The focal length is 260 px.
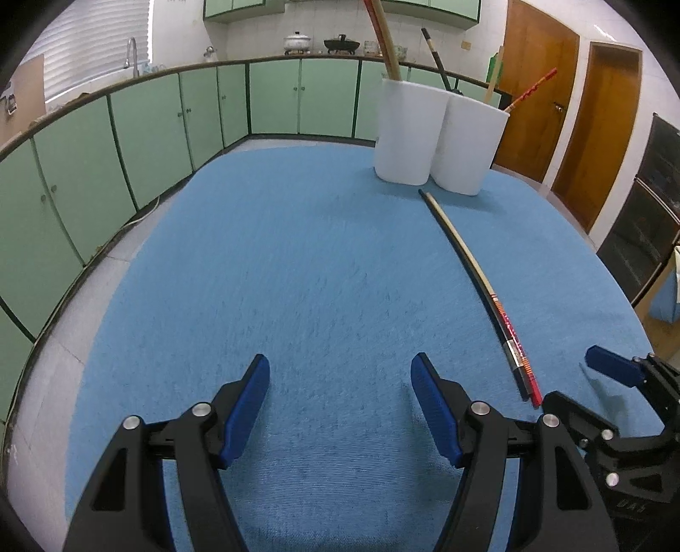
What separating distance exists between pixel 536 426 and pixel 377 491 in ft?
0.24

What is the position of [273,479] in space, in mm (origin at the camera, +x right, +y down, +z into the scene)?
(-30, 86, 92)

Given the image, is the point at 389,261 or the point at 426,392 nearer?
the point at 426,392

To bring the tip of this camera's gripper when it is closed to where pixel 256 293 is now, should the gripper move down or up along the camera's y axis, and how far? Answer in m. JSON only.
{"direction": "up", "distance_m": 0.032}

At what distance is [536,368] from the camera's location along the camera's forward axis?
135 mm

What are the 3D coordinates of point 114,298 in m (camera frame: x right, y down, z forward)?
(-0.175, 0.007, 0.147)

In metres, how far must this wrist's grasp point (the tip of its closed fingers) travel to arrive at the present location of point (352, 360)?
0.01

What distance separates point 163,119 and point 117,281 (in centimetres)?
87.8

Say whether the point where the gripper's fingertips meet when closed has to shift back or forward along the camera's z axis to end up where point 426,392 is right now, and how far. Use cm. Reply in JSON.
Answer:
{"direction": "back", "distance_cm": 3.5}

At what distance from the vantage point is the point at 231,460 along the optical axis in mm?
60

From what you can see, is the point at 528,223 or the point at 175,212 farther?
the point at 528,223

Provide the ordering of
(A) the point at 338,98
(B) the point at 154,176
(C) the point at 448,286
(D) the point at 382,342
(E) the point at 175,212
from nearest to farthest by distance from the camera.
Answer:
(D) the point at 382,342 → (C) the point at 448,286 → (E) the point at 175,212 → (B) the point at 154,176 → (A) the point at 338,98

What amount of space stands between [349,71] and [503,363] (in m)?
2.08

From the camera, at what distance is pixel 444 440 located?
7.0 centimetres

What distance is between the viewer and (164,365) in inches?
4.78

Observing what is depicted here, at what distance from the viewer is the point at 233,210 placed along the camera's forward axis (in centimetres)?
22.6

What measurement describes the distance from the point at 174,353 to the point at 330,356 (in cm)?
9.2

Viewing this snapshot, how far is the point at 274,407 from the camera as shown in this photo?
116mm

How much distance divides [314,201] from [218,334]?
0.513 feet

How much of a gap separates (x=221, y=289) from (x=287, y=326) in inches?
2.16

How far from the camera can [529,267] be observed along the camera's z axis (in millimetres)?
205

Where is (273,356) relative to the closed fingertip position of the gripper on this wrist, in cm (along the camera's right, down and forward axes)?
(-3.6, 0.1, 0.4)

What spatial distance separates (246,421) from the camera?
8.0 cm

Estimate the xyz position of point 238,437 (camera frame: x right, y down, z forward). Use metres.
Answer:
(-0.033, 0.048, 0.070)

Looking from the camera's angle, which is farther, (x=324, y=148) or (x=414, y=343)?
(x=324, y=148)

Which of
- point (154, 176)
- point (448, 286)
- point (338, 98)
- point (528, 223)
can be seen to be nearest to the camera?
point (448, 286)

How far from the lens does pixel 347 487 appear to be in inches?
3.63
